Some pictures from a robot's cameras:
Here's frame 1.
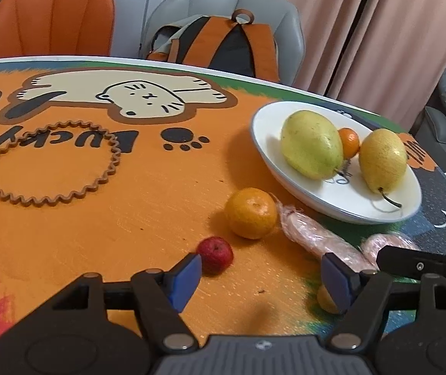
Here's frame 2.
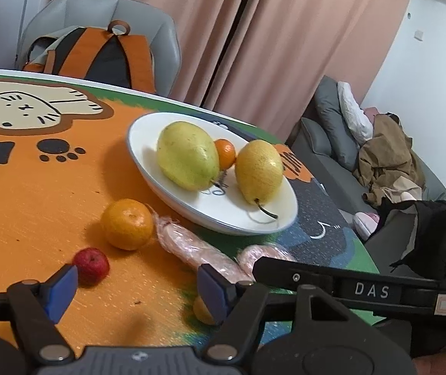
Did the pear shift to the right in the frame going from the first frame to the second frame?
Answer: No
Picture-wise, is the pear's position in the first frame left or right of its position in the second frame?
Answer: Right
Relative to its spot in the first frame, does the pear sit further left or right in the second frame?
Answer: Left
